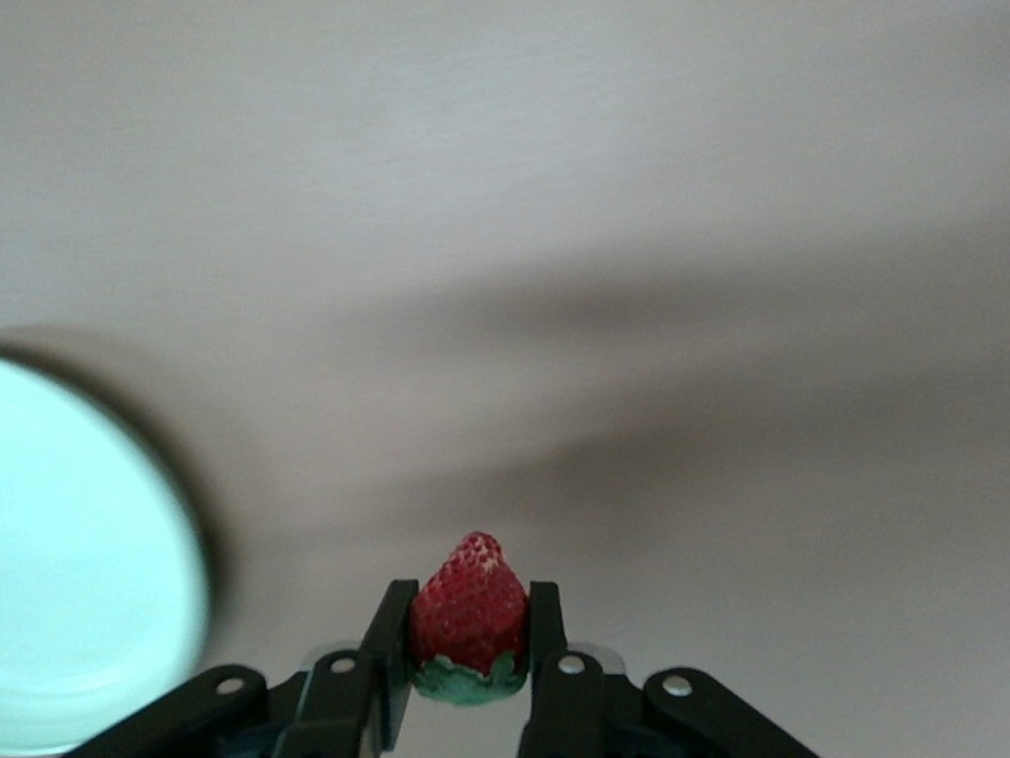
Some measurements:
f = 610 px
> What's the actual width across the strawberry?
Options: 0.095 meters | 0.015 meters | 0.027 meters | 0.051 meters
0.027 meters
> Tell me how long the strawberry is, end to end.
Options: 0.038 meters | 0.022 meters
0.038 meters
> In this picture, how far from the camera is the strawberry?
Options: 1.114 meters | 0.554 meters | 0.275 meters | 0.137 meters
0.137 meters
